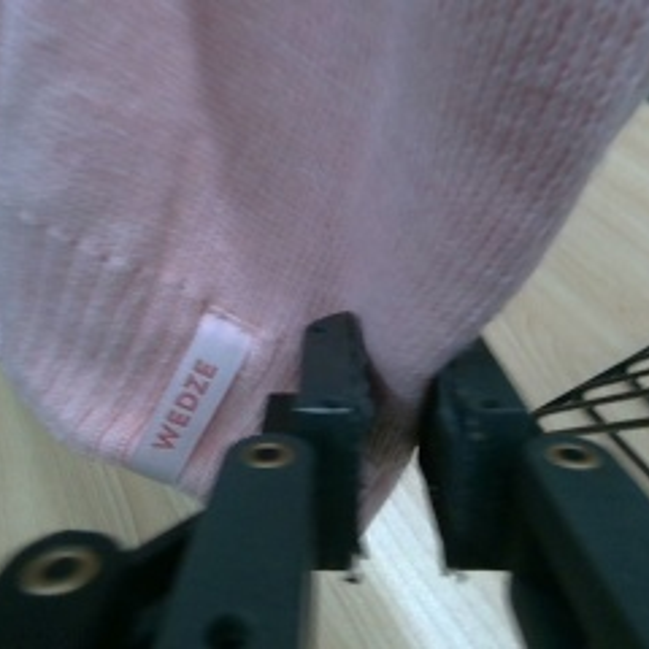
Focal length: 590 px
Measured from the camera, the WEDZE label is 14 cm away.
